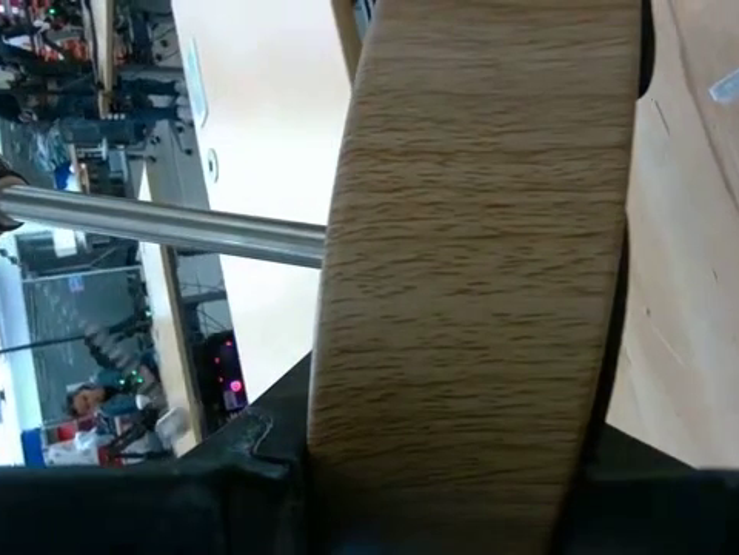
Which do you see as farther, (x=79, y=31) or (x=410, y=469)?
(x=79, y=31)

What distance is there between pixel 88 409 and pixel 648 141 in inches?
148.12

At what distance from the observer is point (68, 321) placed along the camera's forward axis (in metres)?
3.482

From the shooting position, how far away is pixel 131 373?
3260 millimetres

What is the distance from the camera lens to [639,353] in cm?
33.2

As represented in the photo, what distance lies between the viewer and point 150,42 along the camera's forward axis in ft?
11.028

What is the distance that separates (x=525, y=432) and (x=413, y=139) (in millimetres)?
39

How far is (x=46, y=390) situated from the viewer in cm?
336.1

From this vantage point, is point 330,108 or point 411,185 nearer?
point 411,185

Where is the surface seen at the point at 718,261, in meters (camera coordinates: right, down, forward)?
(0.196, -0.009, 0.282)

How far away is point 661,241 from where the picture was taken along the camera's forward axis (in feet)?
1.010

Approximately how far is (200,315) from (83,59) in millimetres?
1906

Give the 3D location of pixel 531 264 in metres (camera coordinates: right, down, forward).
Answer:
(0.020, -0.002, 0.061)

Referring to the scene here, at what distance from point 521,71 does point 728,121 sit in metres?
0.271

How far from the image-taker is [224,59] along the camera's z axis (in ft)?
3.343

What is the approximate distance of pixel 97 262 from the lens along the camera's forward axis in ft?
11.762

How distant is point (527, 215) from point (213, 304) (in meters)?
3.302

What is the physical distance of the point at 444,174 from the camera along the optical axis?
6.3cm

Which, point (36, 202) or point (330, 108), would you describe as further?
point (330, 108)

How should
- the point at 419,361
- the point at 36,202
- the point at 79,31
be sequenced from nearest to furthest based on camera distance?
the point at 419,361 → the point at 36,202 → the point at 79,31

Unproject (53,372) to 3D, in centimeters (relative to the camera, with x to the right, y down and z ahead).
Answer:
(-220.4, 66.0, 339.6)

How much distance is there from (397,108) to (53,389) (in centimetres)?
404.8

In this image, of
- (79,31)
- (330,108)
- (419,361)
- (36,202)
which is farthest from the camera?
(79,31)
